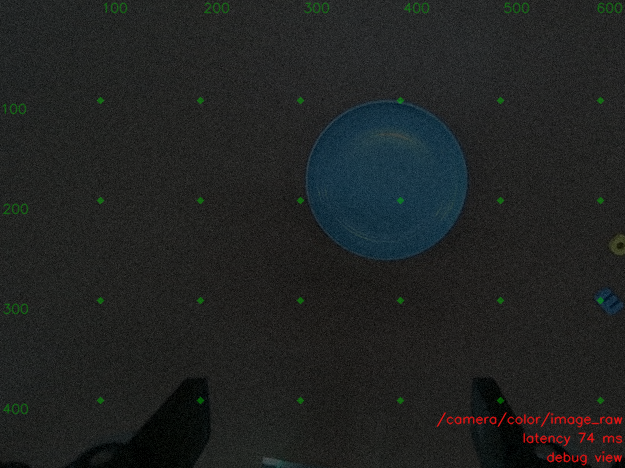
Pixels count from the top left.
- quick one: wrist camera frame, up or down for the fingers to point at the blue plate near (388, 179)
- Up
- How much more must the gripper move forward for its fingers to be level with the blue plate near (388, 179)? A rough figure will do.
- 41 centimetres
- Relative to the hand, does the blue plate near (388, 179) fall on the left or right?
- Right
